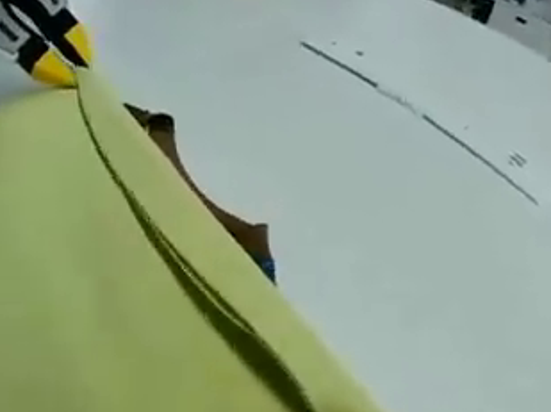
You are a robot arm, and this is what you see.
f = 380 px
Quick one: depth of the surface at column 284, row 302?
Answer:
About 0.147 metres from the camera.
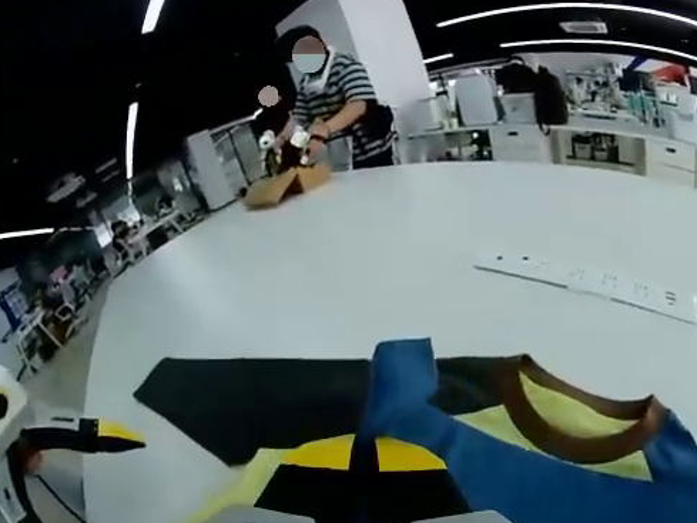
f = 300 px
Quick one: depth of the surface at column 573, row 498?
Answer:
About 0.095 metres from the camera.
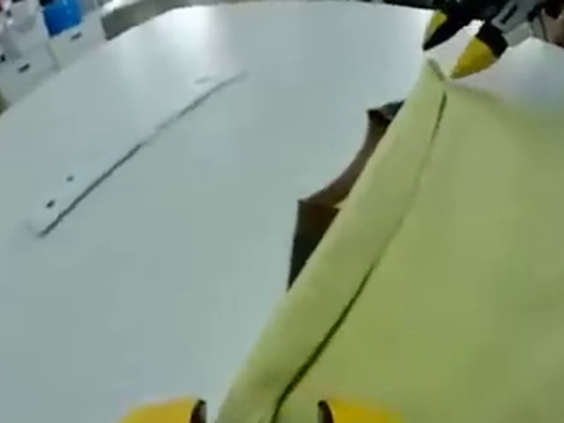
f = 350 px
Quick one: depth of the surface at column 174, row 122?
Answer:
About 0.334 metres from the camera.
